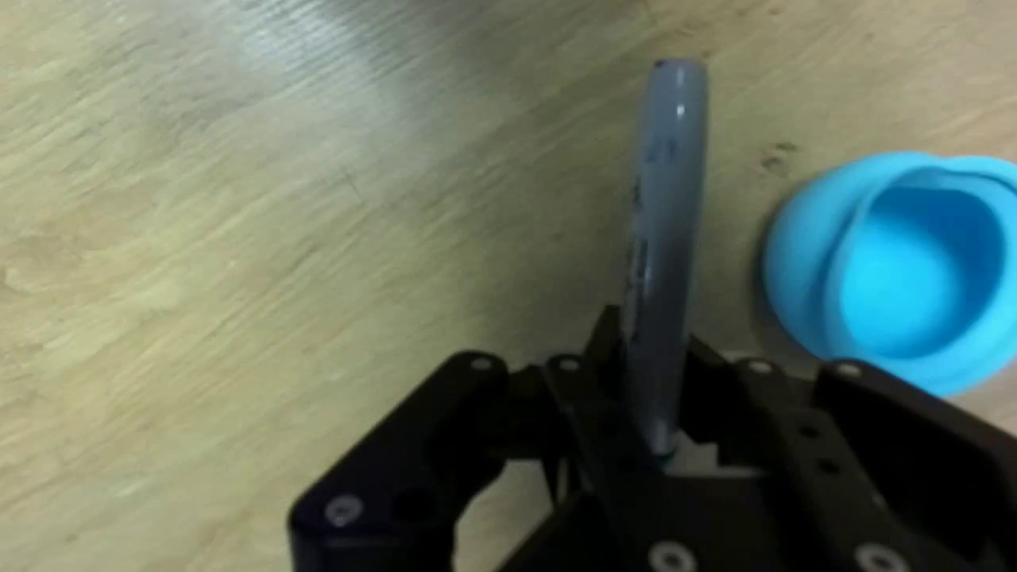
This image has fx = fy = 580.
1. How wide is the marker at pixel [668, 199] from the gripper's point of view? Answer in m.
About 0.013m.
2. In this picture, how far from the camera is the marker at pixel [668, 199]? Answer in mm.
About 116mm.
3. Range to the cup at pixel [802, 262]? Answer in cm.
About 25.0cm.
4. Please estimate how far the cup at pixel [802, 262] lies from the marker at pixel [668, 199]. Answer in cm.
About 16.4cm.
